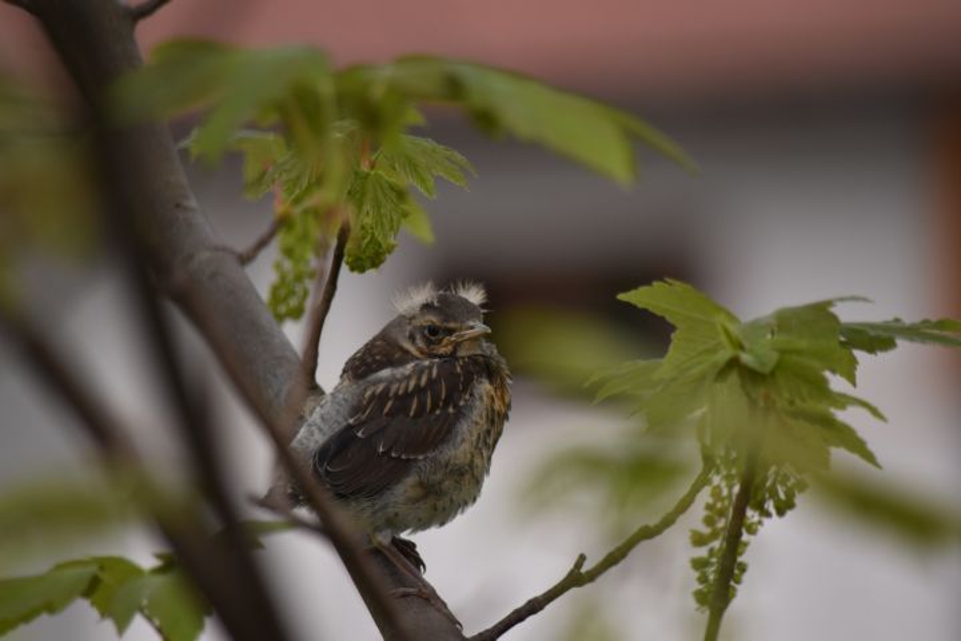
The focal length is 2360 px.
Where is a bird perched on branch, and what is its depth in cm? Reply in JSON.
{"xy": [411, 417], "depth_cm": 101.7}
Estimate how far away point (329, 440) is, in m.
0.99
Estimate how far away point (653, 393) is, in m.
0.58
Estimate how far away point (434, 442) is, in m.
1.01
